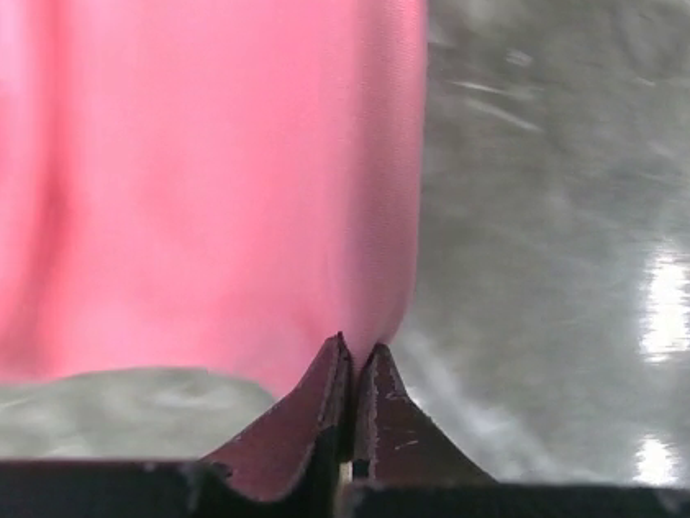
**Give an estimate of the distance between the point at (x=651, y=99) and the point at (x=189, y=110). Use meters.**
0.150

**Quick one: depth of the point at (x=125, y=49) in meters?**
0.222

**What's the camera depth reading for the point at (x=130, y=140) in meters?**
0.226

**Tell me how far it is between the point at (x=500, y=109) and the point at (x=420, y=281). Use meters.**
0.062

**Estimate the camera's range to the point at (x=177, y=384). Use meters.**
0.238

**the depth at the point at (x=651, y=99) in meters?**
0.197

